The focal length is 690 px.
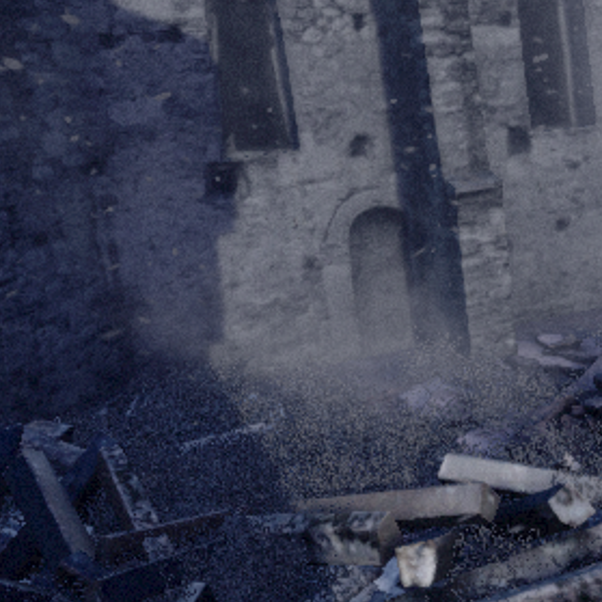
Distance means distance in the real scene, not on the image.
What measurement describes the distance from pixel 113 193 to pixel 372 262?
3.39m

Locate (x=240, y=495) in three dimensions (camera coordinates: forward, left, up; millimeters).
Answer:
(5608, 447, -1404)

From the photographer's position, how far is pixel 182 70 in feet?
26.4

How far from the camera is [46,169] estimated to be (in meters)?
7.38

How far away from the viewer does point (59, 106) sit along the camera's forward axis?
7.49 metres

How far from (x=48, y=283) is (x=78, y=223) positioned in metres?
0.79

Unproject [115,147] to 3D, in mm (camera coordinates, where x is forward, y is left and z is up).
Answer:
(8061, 2195, 1851)

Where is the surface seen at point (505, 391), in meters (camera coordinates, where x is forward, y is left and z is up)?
(6.50, -1.88, -0.77)

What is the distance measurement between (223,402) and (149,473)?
1.88m

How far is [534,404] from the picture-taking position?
20.8 ft

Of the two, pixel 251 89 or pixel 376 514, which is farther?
pixel 251 89

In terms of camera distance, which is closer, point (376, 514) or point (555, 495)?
point (555, 495)

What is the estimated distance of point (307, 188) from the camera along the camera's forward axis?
28.6ft

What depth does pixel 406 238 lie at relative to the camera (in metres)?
9.18

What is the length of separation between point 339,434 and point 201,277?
2.92 meters

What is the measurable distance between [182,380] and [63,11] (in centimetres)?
432

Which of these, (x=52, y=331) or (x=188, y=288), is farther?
(x=188, y=288)

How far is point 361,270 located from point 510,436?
3.48 meters

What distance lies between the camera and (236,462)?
572cm

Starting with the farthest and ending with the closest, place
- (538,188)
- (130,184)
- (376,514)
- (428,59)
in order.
(538,188) → (130,184) → (428,59) → (376,514)

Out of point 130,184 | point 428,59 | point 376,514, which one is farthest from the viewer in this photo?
point 130,184

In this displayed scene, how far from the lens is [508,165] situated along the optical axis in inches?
367

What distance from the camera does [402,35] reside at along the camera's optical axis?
798cm
